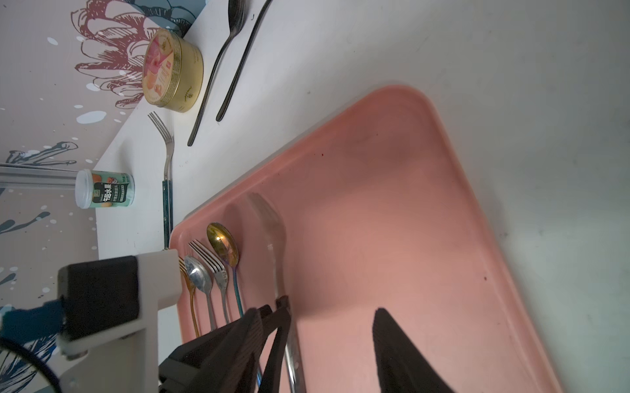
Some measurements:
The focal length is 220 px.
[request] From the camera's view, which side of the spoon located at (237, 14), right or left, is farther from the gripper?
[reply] Left
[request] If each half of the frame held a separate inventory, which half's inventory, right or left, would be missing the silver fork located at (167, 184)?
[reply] Right
